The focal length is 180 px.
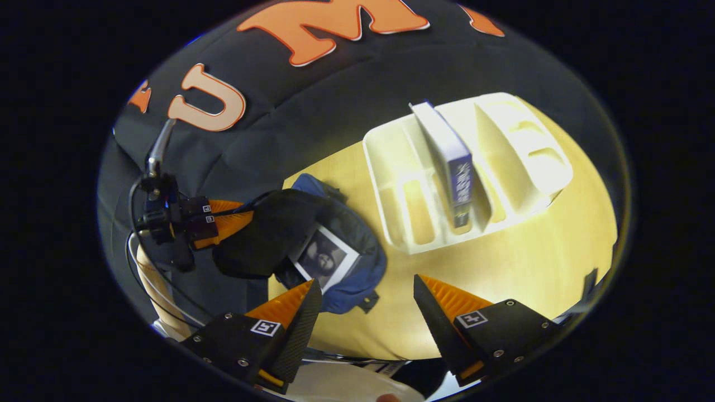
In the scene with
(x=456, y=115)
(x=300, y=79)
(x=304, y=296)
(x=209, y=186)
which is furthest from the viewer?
(x=209, y=186)

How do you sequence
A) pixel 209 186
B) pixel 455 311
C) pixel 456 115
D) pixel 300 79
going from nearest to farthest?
pixel 455 311, pixel 456 115, pixel 300 79, pixel 209 186

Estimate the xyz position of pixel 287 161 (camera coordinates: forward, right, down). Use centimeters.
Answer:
(65.6, -28.0, -19.9)

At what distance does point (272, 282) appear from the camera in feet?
1.816

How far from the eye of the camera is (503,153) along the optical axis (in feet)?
0.858

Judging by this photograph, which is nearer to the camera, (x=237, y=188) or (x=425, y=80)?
(x=425, y=80)

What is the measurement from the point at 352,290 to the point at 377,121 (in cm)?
55.1

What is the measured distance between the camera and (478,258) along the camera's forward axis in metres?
0.292

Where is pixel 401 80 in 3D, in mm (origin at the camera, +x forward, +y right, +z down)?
(357, 118, -382)

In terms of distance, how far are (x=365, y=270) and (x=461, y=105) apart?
0.420 meters

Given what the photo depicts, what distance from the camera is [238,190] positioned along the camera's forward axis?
63.8 cm

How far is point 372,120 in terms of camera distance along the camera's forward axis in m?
0.520

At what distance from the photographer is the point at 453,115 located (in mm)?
262

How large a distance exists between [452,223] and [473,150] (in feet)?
0.658

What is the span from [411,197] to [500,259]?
0.882 feet

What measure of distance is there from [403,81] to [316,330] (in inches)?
32.26

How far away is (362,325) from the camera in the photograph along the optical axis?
13.43 inches

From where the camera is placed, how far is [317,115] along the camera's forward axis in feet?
1.532

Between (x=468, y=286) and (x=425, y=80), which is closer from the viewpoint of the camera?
(x=468, y=286)

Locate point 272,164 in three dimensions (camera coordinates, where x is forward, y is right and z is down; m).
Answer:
(0.655, -0.345, -0.188)

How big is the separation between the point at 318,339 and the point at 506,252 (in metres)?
0.538

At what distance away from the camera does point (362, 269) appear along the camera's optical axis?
350 millimetres

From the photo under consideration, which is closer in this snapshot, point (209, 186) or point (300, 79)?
point (300, 79)
